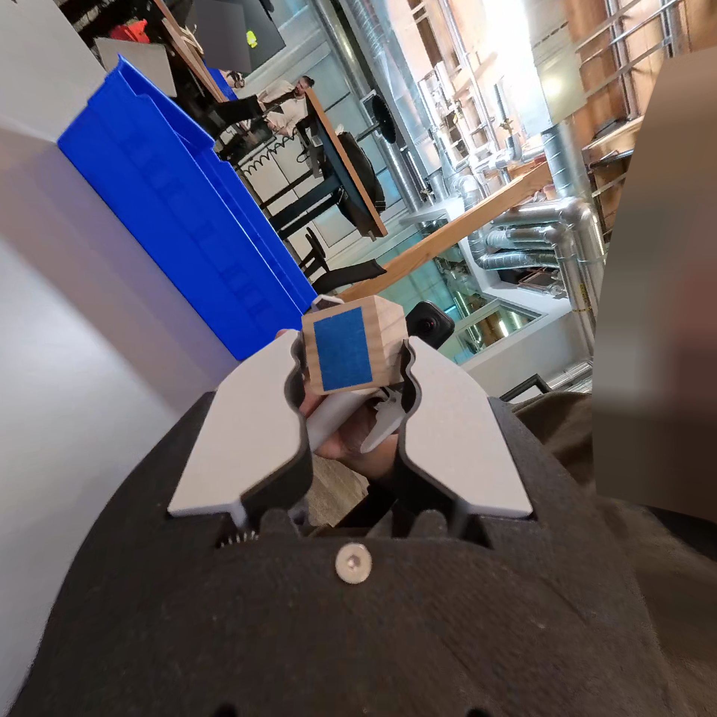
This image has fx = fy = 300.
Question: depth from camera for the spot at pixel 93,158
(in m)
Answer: 0.288 meters

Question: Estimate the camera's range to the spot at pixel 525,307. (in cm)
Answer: 356.1 centimeters

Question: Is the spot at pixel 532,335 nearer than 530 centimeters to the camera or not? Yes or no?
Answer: yes

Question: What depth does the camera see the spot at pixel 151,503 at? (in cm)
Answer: 6.2 centimeters

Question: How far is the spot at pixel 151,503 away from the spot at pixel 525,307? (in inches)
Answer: 161.0 inches

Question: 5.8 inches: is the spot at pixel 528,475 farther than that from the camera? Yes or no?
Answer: no

